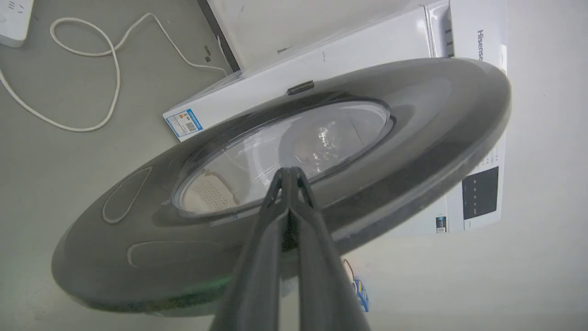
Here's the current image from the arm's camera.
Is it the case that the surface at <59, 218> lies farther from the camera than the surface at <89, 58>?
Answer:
No.
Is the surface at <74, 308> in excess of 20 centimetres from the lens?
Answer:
Yes.
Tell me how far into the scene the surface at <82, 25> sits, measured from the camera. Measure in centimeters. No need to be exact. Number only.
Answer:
54
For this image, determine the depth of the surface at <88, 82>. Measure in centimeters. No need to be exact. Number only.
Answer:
54
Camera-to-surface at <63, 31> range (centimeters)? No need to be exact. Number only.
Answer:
50
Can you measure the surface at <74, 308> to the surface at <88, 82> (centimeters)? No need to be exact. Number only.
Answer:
52
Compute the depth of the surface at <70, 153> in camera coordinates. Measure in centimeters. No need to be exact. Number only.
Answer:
48
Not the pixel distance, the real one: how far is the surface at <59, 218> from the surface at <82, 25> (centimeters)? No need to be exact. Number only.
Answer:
48
